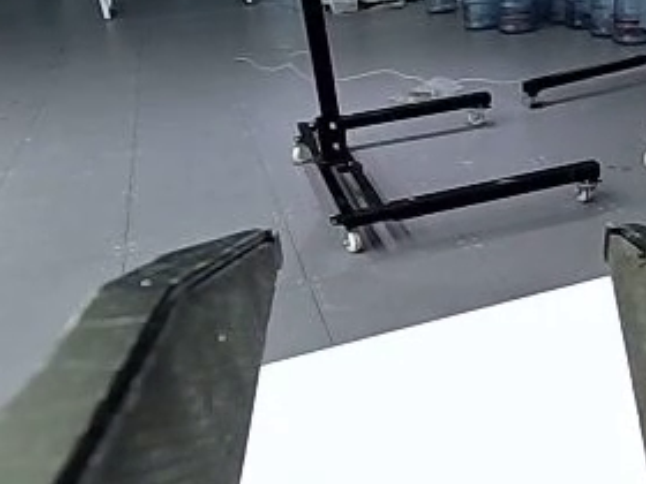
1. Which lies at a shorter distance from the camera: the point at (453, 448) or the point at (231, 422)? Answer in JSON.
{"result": "point at (231, 422)"}
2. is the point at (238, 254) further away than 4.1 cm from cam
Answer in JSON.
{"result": true}
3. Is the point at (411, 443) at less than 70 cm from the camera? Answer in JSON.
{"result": true}
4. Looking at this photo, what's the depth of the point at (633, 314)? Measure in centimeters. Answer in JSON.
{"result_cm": 8.7}
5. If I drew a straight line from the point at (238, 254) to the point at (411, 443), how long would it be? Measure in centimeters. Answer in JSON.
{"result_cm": 32.6}
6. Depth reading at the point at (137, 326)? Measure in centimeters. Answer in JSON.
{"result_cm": 7.1}
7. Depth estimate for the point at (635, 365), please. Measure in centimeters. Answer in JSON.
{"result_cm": 8.6}
